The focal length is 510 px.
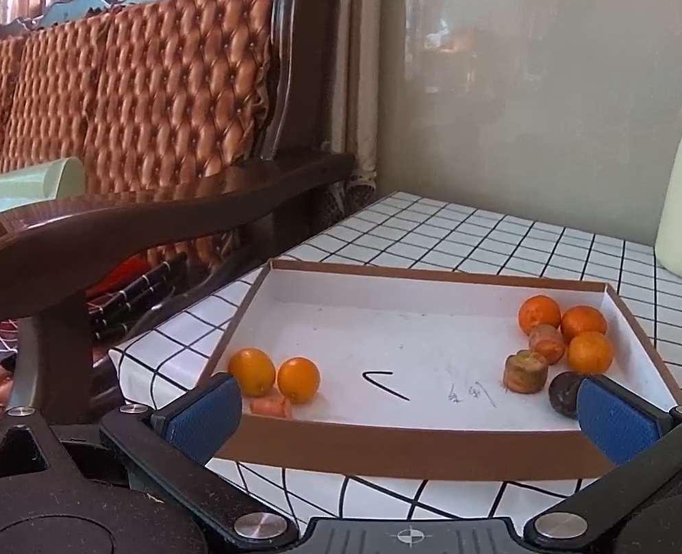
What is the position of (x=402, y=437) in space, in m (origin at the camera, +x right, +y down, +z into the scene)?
(0.035, 0.098, 0.299)

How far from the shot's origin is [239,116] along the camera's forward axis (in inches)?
29.69

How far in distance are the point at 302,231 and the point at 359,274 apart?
35.8cm

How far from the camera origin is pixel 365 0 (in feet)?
2.49

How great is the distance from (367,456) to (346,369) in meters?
0.12

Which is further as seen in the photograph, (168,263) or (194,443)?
(168,263)

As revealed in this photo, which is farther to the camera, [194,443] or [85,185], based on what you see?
[85,185]

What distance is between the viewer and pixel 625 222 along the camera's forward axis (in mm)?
701

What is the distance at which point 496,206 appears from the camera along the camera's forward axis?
0.82 metres

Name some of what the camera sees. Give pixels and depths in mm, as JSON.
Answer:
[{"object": "wooden sofa", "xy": [138, 138], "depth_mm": 878}, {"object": "shallow brown cardboard tray", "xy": [412, 457], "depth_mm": 305}, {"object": "dark wrinkled fruit", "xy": [566, 393], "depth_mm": 348}]

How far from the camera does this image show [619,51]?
0.62 meters

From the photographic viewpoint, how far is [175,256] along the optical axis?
811mm

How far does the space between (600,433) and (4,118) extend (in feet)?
5.49

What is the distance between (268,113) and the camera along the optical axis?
754 millimetres

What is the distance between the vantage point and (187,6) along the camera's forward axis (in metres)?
0.80

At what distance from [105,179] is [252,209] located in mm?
468

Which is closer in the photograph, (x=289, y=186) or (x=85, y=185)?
(x=289, y=186)

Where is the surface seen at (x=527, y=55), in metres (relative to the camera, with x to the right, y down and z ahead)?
(0.280, -0.342, 0.699)
